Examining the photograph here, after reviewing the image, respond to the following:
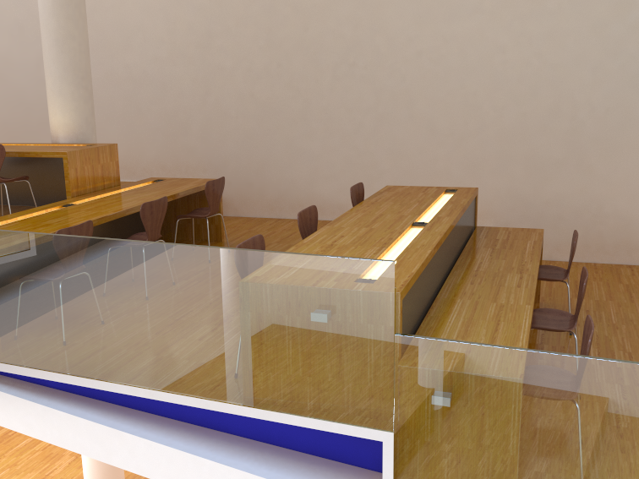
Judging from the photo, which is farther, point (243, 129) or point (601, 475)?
point (243, 129)

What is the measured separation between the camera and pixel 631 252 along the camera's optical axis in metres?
7.34

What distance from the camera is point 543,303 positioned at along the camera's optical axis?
20.2 feet

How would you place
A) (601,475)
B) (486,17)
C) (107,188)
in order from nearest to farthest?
(601,475)
(107,188)
(486,17)

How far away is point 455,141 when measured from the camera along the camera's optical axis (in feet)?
25.0

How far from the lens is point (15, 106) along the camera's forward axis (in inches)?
358

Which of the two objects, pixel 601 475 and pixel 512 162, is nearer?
pixel 601 475

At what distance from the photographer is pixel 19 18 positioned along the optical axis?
8.82 metres

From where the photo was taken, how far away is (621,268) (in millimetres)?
7243

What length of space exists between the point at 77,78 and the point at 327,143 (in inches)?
104

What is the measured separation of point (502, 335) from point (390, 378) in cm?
71

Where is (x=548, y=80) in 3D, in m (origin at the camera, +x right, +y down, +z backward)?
(2.15, -1.50, -7.24)

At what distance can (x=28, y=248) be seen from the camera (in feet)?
12.7

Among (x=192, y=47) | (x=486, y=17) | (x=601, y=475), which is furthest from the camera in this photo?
(x=192, y=47)

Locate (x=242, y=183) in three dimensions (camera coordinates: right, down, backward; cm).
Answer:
(-87, -63, -840)

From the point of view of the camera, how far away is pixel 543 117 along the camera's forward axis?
7321 millimetres

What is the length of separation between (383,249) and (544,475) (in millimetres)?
1468

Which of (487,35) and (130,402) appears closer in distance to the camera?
(130,402)

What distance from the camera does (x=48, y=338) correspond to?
13.0ft

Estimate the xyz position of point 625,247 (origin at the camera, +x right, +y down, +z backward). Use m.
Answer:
(2.92, 0.08, -7.34)

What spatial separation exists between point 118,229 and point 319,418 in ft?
12.8

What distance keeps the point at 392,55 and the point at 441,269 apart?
12.1ft

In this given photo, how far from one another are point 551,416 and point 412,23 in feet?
17.4
